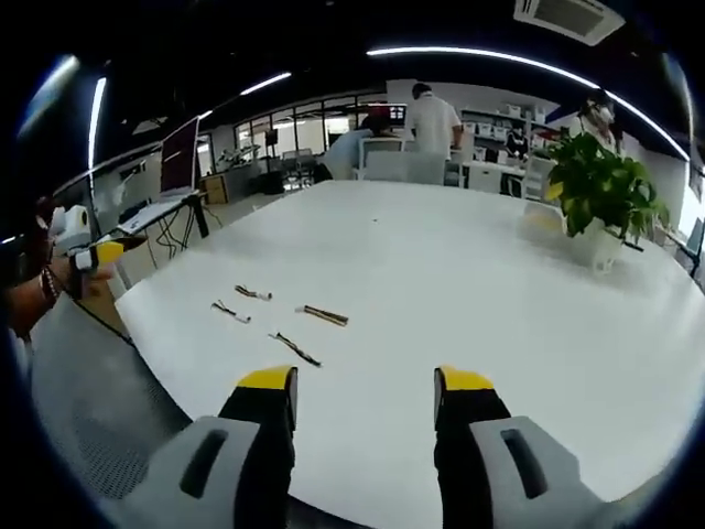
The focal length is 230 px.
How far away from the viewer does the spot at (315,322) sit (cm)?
30.4 cm
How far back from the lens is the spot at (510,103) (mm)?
3454 mm
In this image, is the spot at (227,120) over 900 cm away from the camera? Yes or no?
no
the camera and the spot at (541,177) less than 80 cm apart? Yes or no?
no
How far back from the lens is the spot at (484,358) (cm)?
23.1 cm
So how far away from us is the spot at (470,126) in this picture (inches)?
160.6 in
